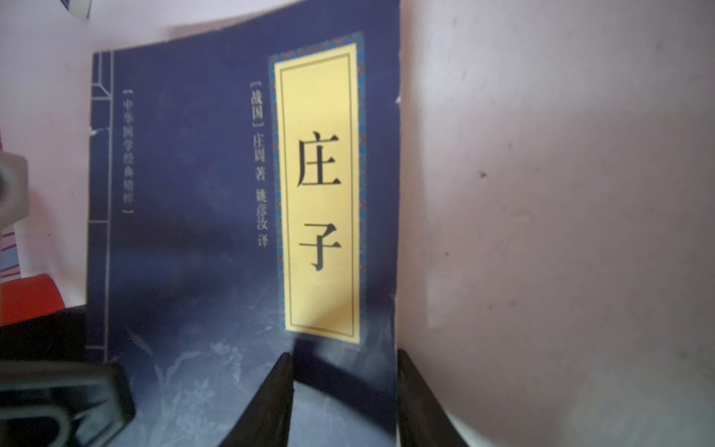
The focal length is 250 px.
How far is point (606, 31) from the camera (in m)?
0.06
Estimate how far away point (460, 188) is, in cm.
8.2
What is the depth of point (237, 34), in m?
0.10
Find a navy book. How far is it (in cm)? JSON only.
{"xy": [242, 247], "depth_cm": 10.6}
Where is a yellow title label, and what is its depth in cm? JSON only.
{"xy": [316, 79], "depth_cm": 8.8}
